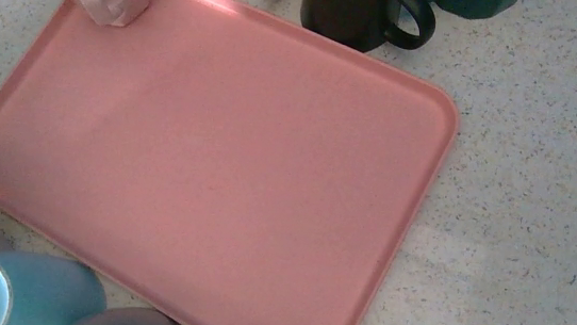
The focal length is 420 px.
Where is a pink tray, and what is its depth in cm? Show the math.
Pixel: (238, 166)
Opposite edges: (130, 287), (278, 20)
Span in pixels = √((278 - 130)² + (287 - 20)²) = 305 px
Physical span ≈ 26.9 cm
Depth = focal length × physical span / span in pixels = 420 × 26.9 / 305 = 37.0 cm
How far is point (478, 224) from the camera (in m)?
0.326
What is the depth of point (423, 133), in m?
0.344
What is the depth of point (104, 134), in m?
0.375
